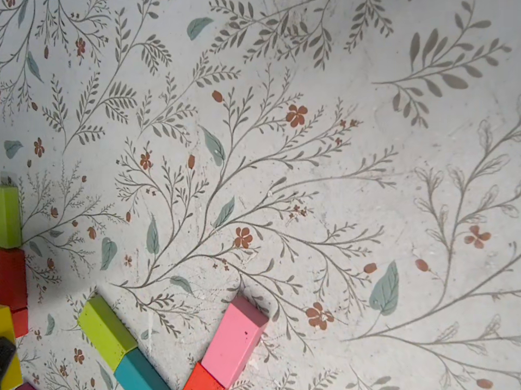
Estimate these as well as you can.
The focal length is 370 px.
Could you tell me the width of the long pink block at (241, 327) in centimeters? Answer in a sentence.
The true width of the long pink block at (241, 327) is 3.1 cm.
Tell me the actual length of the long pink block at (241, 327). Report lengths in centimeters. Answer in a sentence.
The true length of the long pink block at (241, 327), not its pixel size, is 6.5 cm.
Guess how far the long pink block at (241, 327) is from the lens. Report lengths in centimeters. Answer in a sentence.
The distance from the camera to the long pink block at (241, 327) comes out to 26.3 cm.
